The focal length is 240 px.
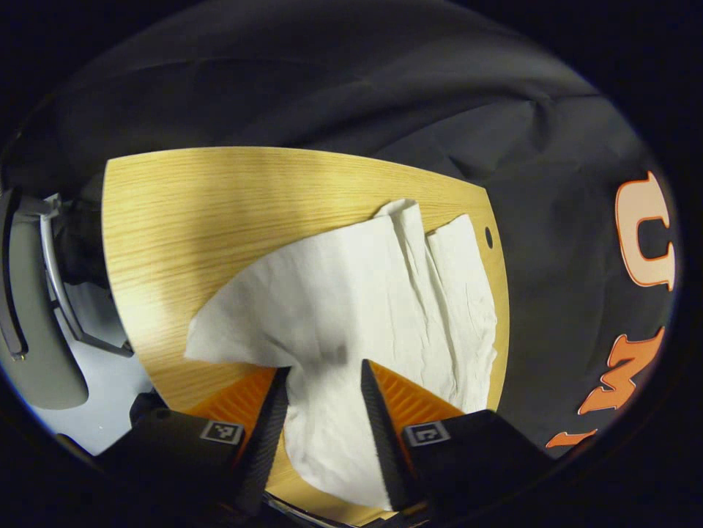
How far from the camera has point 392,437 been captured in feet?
0.210

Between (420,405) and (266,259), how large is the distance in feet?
0.423

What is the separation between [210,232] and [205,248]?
1.1 cm

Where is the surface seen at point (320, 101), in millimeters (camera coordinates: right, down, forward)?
(-51, -374, 365)

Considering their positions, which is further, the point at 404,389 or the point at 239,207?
the point at 239,207

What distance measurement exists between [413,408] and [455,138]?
22.29 inches

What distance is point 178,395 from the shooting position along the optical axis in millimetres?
91

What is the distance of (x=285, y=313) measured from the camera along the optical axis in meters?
0.143

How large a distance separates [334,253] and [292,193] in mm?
61

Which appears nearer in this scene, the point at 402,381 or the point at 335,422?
the point at 402,381

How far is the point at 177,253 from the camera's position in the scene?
0.352ft

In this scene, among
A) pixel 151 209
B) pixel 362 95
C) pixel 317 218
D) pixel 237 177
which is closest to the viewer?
pixel 151 209

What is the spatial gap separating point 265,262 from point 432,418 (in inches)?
5.29

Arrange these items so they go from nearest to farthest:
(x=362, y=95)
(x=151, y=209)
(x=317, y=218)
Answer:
(x=151, y=209) → (x=317, y=218) → (x=362, y=95)

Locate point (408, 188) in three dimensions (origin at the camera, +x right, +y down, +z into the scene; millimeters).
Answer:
(72, -106, 274)

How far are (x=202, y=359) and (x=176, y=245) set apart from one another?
0.079 metres

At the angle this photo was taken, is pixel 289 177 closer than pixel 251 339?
No

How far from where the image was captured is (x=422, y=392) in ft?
0.326

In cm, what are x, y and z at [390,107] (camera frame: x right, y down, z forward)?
(9.7, -38.4, 39.8)

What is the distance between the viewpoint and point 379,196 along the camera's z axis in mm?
233

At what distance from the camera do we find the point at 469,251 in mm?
373

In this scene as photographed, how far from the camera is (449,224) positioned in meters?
0.336

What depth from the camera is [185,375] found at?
0.320ft
